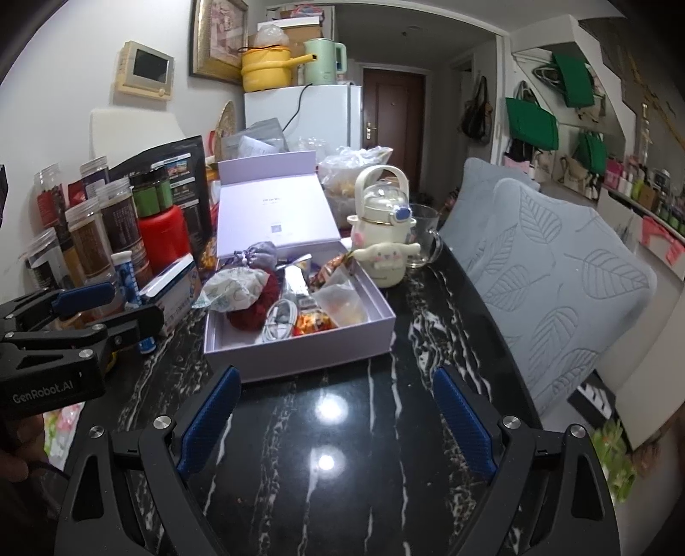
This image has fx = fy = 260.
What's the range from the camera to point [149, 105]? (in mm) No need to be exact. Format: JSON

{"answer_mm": 440}

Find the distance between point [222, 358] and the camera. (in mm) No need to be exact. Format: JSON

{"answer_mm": 263}

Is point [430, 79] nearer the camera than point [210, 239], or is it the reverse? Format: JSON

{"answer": "point [210, 239]"}

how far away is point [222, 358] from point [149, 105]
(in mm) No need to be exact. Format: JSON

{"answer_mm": 720}

